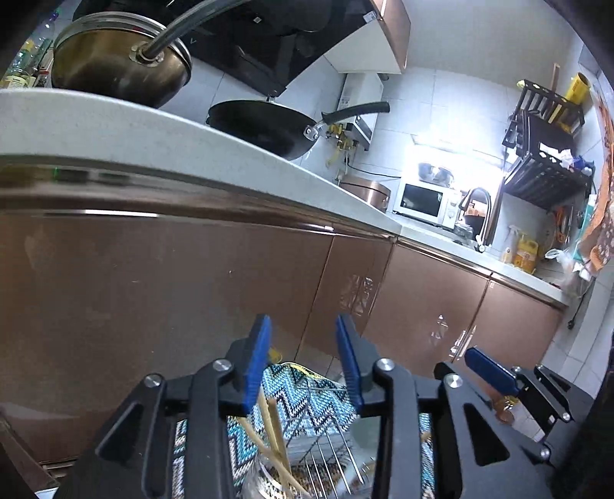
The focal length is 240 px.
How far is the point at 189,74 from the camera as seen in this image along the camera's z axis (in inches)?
11.83

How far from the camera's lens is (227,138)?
183 mm

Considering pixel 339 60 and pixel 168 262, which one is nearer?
pixel 168 262

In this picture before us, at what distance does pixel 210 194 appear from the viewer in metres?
0.198

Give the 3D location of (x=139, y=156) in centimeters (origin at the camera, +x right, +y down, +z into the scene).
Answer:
(-11.8, -7.3, 12.7)

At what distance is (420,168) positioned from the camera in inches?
52.17

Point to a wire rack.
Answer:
(326, 461)

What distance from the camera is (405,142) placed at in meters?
1.389

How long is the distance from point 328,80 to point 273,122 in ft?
3.184

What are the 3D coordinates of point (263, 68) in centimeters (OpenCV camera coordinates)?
(-15.2, -69.9, 65.3)

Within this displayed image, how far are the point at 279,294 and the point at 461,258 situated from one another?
0.798 m

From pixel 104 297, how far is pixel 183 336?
10.6 centimetres

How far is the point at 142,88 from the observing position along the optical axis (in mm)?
234

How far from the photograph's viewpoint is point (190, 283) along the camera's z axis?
0.701 feet

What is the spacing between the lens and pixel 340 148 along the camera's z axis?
1.351m

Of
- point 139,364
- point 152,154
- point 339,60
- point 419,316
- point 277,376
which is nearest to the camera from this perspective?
point 152,154

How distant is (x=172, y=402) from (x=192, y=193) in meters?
0.168

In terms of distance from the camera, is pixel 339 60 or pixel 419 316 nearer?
pixel 419 316
